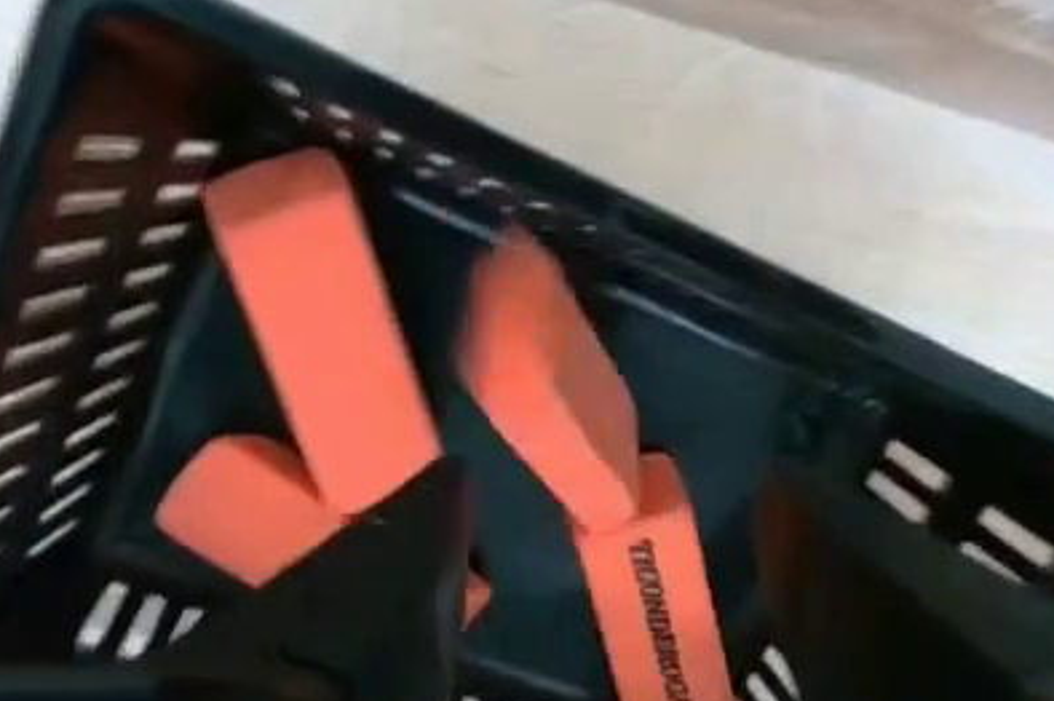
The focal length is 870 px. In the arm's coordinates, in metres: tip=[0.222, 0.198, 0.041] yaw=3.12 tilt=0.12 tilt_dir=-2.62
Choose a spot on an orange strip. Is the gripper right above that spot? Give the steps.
Orange strip: pixel (541, 373)
Going straight down, the gripper lands at: (584, 415)
Offset right in the picture ≈ -0.007 m
Offset up in the picture ≈ 0.008 m
Picture right, in the arm's axes = (cos(yaw), sin(yaw)) = (cos(3.12), sin(3.12)) = (-1.000, 0.022)
Picture up, in the arm's axes = (-sin(yaw), cos(yaw)) = (-0.022, -1.000)
Move = offset right * picture right + offset up * picture up = -0.007 * (-1.000, 0.022) + 0.008 * (-0.022, -1.000) = (0.007, -0.008) m
Goal = tip + move = (0.222, 0.198) + (0.007, -0.008) = (0.229, 0.190) m
Distance to move = sqrt(0.007^2 + (-0.008)^2) = 0.011 m
Lined up (within 0.02 m)? 0.011 < 0.02, so yes
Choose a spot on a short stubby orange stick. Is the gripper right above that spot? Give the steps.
Short stubby orange stick: pixel (284, 220)
Going straight down, the gripper lands at: (584, 415)
Offset right in the picture ≈ -0.045 m
Offset up in the picture ≈ 0.029 m
Picture right, in the arm's axes = (cos(yaw), sin(yaw)) = (cos(3.12), sin(3.12)) = (-1.000, 0.022)
Picture up, in the arm's axes = (-sin(yaw), cos(yaw)) = (-0.022, -1.000)
Move = offset right * picture right + offset up * picture up = -0.045 * (-1.000, 0.022) + 0.029 * (-0.022, -1.000) = (0.044, -0.030) m
Goal = tip + move = (0.222, 0.198) + (0.044, -0.030) = (0.266, 0.168) m
Distance to move = sqrt(0.044^2 + (-0.030)^2) = 0.053 m
Lined up (within 0.02 m)? 0.053 >= 0.02, so no
